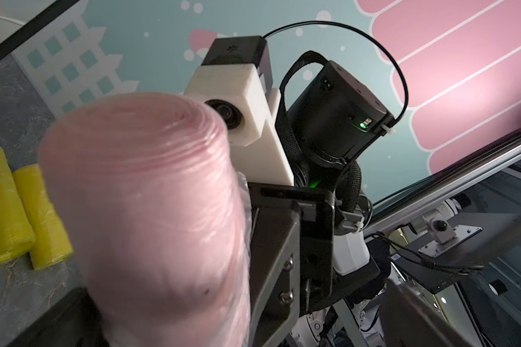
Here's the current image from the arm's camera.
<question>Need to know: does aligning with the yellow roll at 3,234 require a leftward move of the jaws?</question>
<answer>Yes.</answer>
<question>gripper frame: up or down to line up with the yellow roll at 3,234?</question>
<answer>Down.</answer>
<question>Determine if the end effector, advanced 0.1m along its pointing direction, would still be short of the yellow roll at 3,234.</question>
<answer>Yes.</answer>
